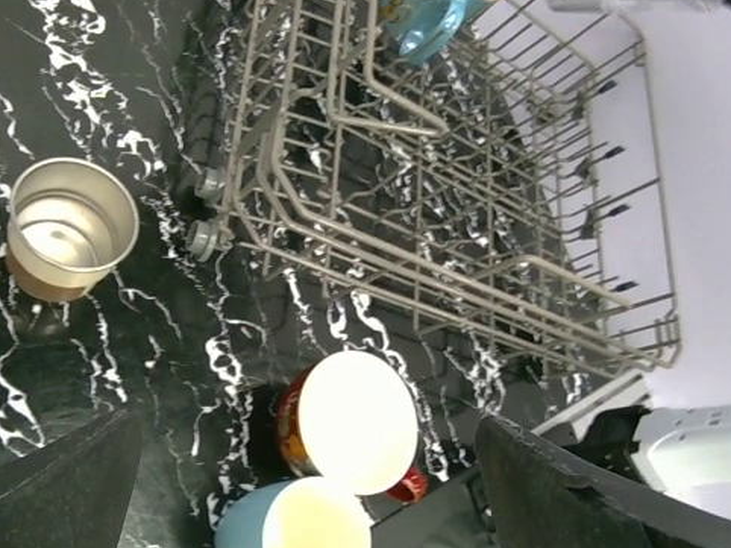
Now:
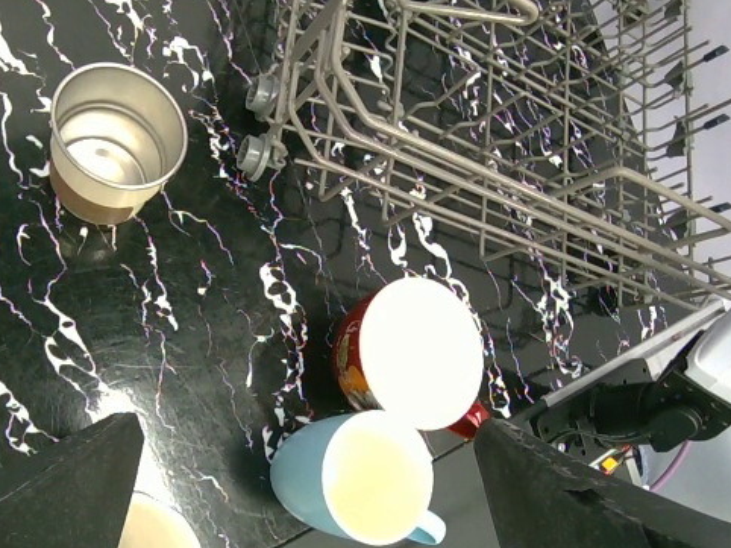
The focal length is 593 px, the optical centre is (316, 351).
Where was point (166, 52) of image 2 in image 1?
[120, 144]
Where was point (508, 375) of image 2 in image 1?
[444, 441]
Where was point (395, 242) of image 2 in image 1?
[335, 316]
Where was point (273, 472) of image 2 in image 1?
[217, 540]
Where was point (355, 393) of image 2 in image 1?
[296, 461]
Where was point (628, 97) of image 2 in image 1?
[544, 187]
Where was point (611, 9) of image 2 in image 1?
[526, 111]
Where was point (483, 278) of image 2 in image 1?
[418, 349]
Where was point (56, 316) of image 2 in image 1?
[6, 390]
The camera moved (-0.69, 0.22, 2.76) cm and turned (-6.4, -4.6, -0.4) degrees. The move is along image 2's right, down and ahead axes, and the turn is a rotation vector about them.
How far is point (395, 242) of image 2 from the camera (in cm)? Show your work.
Match in image 1: (335, 316)
Lens distortion: small
Corrected for the turn = (335, 316) rotated by (6.4, 4.6, 0.4) degrees = (384, 249)
Disparity in x = 384 - 395 = -11 px
Pixels from centre = 384 - 316 = 68 px
Depth = (focal length * move right - pixels from centre * move ahead) / disparity = (593 * (-0.69) - 68 * 2.76) / (-11) = (-409.17 - 187.68) / (-11) = -596.85 / (-11) = 54.3 cm
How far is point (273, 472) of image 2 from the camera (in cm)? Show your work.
Match in image 1: (217, 540)
Lens distortion: small
Corrected for the turn = (217, 540) rotated by (6.4, 4.6, 0.4) degrees = (266, 467)
Disparity in x = 266 - 273 = -7 px, too small to triangulate
Depth by eye ≈ 43.6 cm
